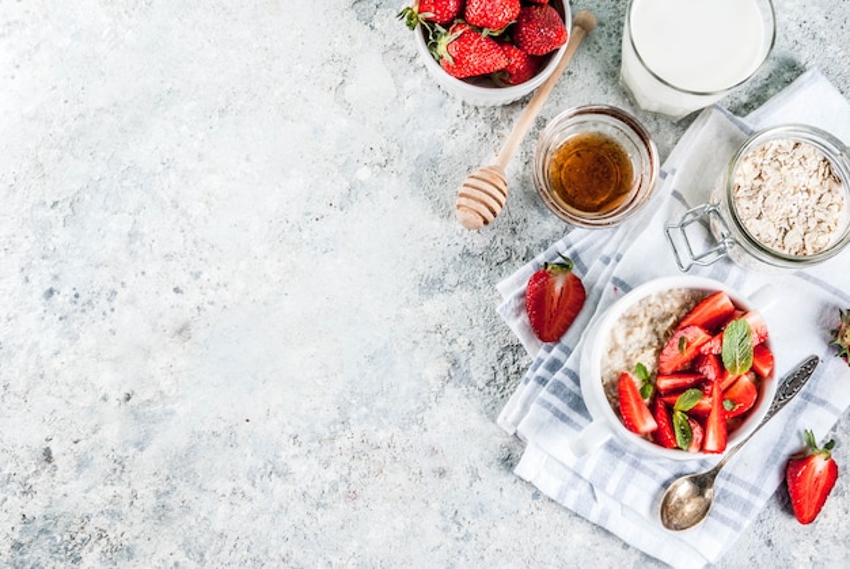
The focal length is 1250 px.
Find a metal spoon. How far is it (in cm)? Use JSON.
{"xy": [701, 486], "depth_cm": 79.9}
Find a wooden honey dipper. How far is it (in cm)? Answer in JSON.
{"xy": [493, 175], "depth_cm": 79.6}
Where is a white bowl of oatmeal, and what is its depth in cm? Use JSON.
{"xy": [645, 346], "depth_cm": 75.9}
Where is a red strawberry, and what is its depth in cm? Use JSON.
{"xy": [811, 478], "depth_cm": 79.6}
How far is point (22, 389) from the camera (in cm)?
82.0
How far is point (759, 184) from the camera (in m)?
0.78
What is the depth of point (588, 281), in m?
0.81
